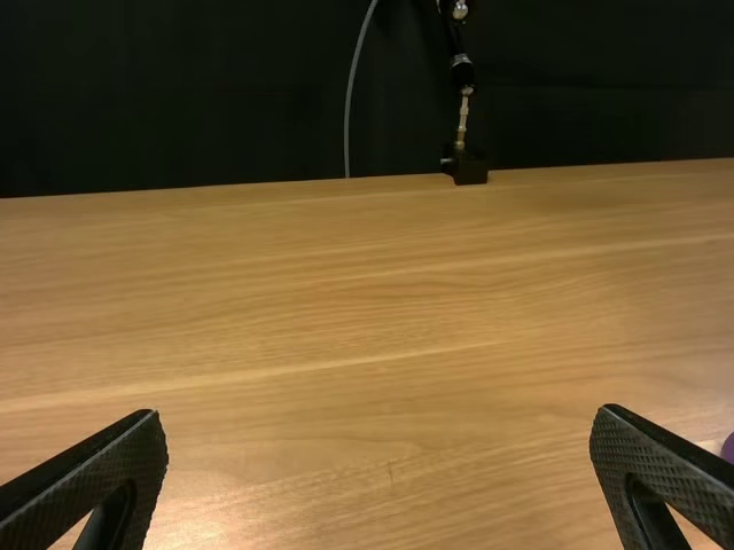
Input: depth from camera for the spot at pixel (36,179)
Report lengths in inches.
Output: 23.5 in from the camera.
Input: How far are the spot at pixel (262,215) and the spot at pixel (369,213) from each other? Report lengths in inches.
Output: That's roughly 4.8 in.
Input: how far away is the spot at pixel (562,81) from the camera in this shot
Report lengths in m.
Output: Approximately 0.700 m.
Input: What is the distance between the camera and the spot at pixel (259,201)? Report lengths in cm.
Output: It's about 53.9 cm away.
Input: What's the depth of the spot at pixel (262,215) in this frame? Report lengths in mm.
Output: About 506 mm from the camera.
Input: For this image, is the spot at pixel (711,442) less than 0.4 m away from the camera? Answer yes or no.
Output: Yes.
